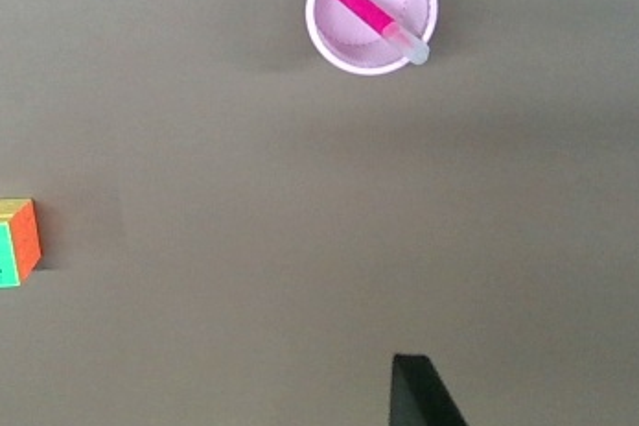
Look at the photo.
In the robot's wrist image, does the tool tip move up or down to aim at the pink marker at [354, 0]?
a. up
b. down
a

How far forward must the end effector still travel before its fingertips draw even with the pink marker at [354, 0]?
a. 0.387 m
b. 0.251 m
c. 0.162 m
a

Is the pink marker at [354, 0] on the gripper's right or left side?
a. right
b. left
a

